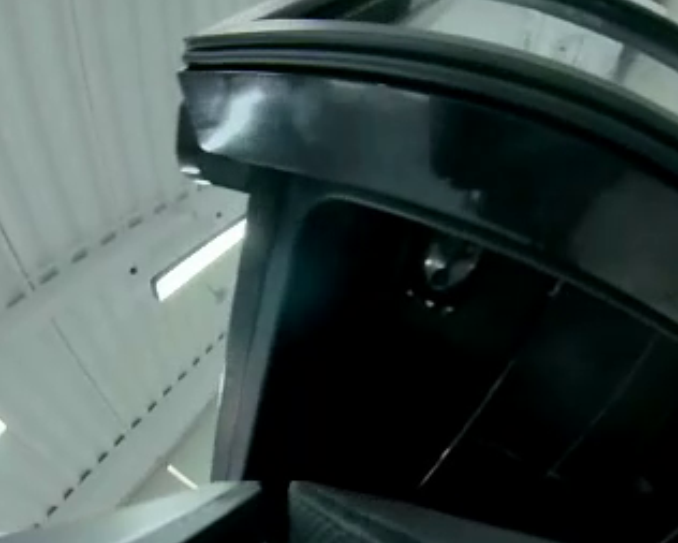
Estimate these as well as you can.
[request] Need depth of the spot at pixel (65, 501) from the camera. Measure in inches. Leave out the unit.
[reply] 69.7
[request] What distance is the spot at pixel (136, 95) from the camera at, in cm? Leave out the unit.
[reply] 168.1
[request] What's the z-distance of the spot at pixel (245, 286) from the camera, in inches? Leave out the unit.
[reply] 6.6
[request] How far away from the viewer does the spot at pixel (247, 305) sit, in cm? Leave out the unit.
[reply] 17.0
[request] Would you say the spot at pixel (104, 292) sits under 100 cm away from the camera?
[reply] No
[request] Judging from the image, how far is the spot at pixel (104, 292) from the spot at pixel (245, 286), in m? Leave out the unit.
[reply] 2.313
